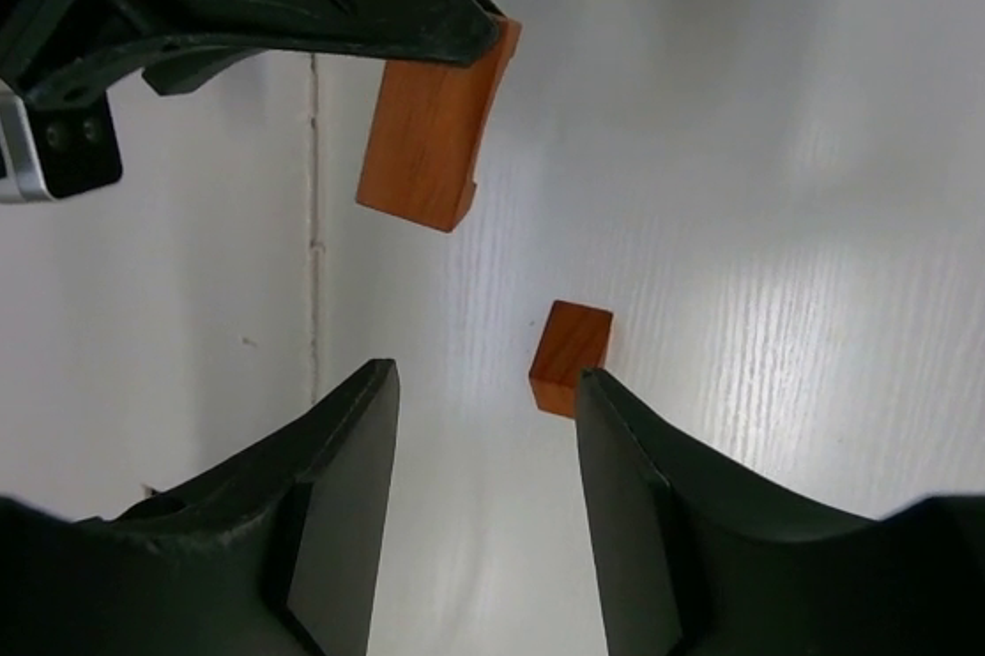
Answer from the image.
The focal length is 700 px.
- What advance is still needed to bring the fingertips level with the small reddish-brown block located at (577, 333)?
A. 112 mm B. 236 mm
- A
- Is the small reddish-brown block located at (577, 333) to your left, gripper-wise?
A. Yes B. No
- B
